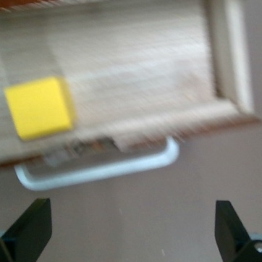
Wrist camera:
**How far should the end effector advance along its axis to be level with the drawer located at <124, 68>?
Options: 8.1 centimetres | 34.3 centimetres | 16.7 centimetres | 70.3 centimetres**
16.7 centimetres

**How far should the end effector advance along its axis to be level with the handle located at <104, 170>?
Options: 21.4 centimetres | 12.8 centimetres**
12.8 centimetres

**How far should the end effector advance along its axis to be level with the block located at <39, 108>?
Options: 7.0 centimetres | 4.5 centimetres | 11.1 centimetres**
11.1 centimetres

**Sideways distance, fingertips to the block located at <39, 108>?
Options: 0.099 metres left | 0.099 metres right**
0.099 metres left

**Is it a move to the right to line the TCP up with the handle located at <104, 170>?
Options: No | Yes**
No

